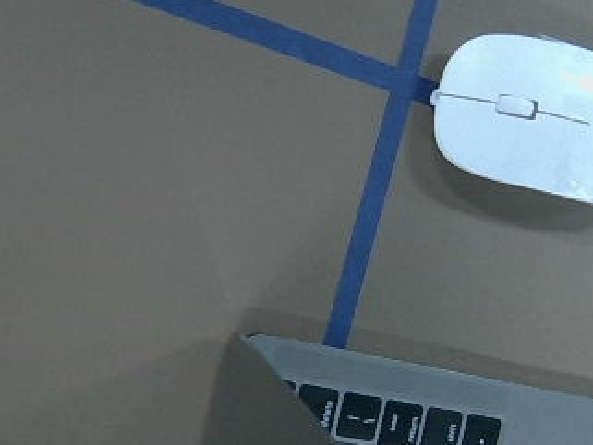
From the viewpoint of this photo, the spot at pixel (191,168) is 310 mm away.
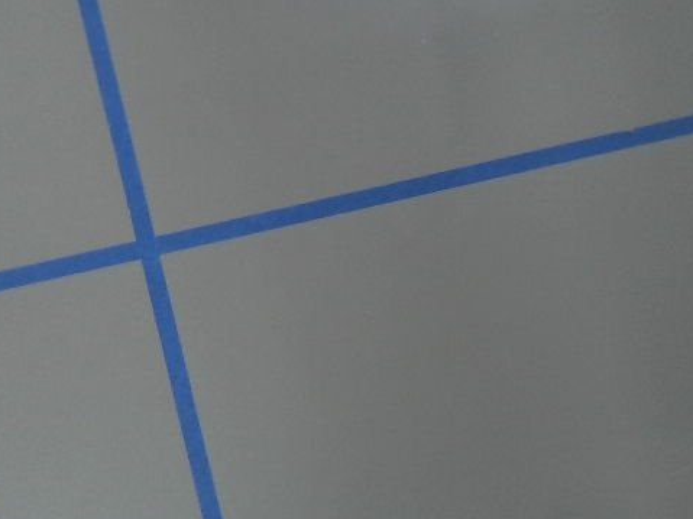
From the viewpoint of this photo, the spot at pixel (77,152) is 335 mm away.
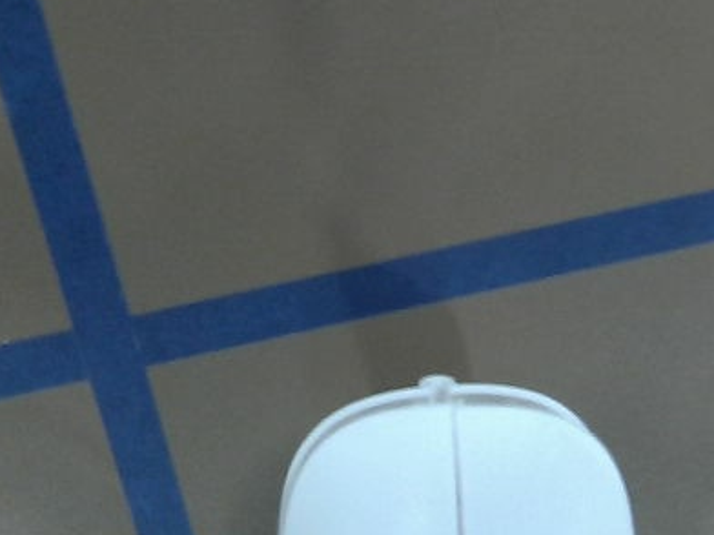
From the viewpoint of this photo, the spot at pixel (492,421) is 121 mm away.
